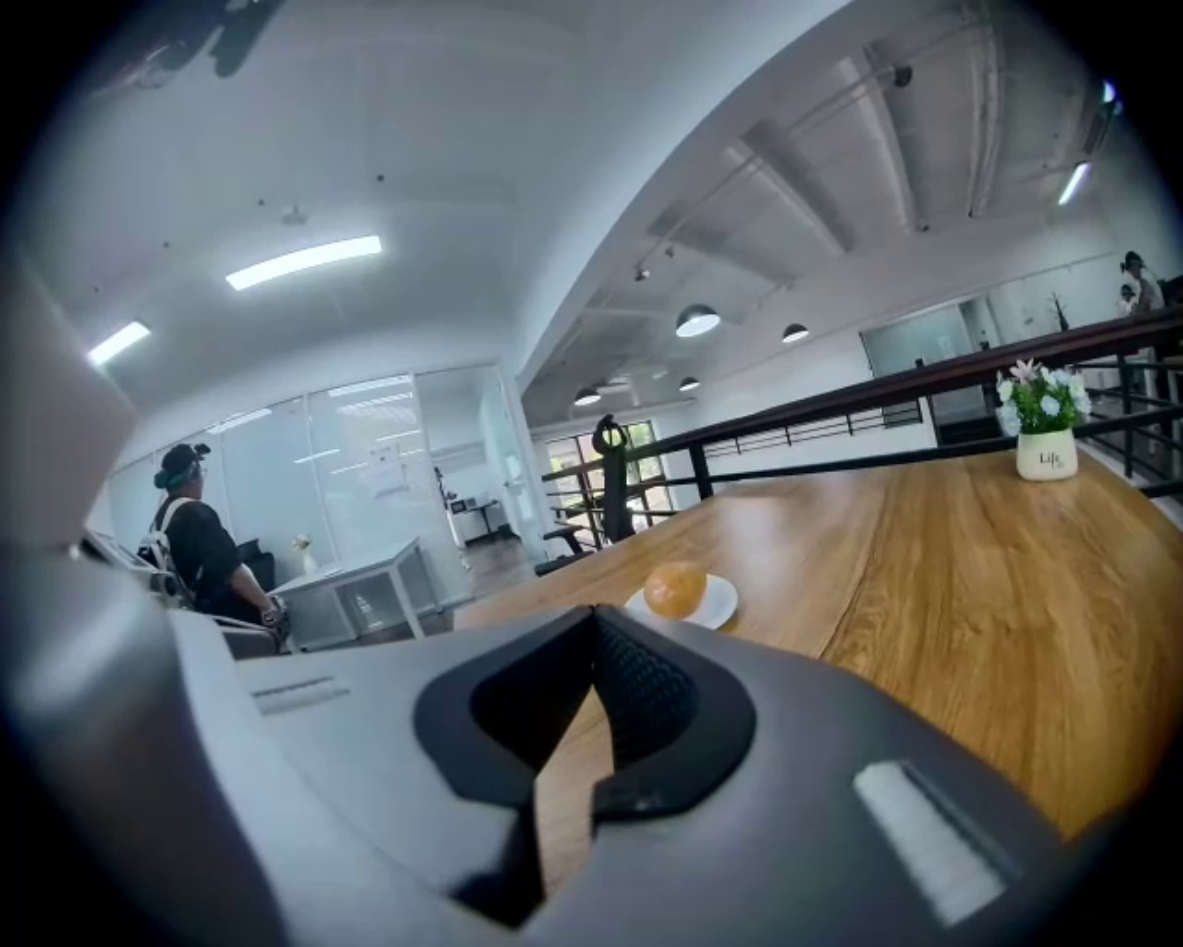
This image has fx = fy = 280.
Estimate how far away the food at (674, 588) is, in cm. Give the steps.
Actual size: about 7.1 cm
Endpoints: (648, 575), (700, 601)
Size in the image = sqrt((700 - 648)^2 + (601 - 575)^2) = 58 px
Depth = focal length * actual size / size in the image = 280 * 7.1 / 58 = 34.3 cm
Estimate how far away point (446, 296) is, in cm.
270.4
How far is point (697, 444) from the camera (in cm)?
124.2
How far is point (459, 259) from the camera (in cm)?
244.5
